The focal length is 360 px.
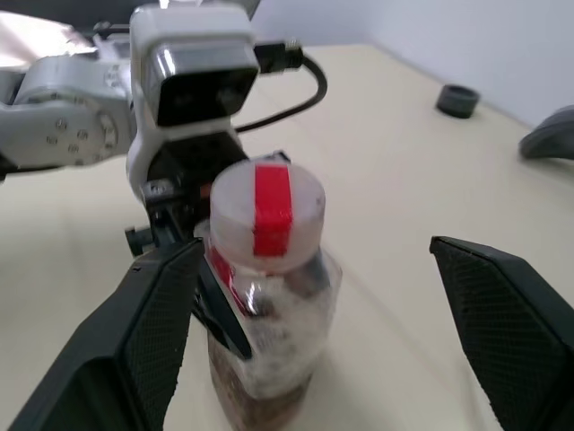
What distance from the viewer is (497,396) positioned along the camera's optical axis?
0.075 meters

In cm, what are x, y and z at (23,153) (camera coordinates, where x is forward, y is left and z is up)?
(21.0, 15.4, 3.6)

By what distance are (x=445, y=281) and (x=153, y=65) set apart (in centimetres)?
12.2

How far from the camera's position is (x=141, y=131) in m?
0.170

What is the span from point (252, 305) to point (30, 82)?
0.603 feet

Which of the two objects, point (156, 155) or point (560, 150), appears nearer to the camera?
point (156, 155)

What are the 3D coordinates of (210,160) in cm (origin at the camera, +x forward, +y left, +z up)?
(17.3, 3.4, 2.6)

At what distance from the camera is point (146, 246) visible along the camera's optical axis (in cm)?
18.7

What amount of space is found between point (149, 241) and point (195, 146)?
0.056 meters

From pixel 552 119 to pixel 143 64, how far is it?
513 mm

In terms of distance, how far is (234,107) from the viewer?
167 mm

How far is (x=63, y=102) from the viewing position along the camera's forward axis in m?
0.200

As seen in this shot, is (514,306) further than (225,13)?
No

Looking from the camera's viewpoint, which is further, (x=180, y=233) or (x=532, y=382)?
(x=180, y=233)

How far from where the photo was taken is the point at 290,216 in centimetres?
10.5

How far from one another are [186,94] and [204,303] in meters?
0.083

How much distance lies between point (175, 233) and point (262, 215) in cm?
8.0

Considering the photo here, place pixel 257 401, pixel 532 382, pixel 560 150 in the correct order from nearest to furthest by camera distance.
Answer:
1. pixel 532 382
2. pixel 257 401
3. pixel 560 150

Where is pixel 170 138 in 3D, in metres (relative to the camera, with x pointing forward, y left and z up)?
(0.172, 0.053, 0.036)

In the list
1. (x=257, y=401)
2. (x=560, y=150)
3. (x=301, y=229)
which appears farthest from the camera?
(x=560, y=150)

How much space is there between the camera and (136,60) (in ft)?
0.441

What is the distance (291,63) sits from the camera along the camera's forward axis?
7.30 inches

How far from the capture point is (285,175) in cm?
11.7
